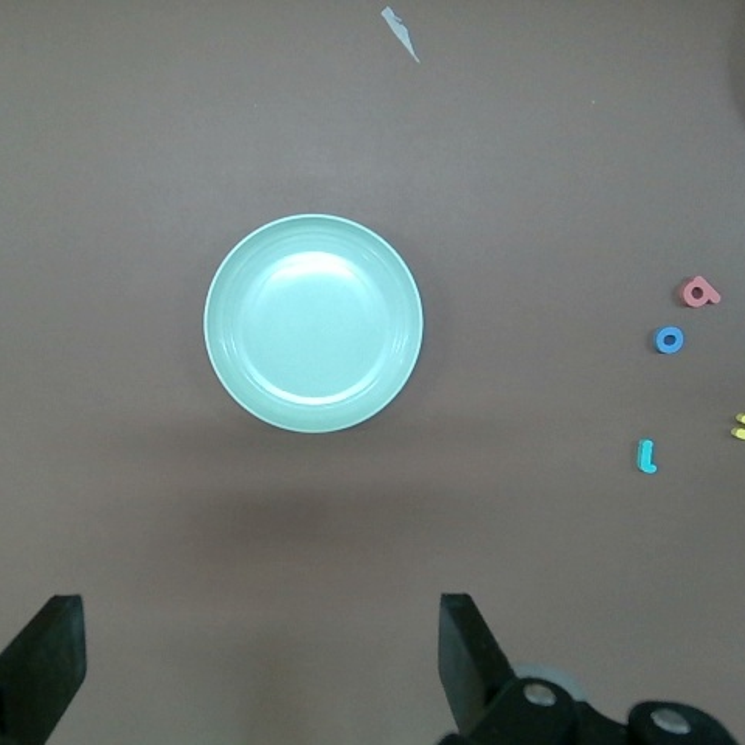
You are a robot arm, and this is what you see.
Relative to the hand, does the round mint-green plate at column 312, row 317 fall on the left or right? Right.
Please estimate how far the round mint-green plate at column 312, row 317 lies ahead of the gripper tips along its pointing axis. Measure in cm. 40.7 centimetres.
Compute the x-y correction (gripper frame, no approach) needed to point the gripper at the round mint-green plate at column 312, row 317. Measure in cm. Right by 2.0 centimetres, up by 8.5 centimetres.
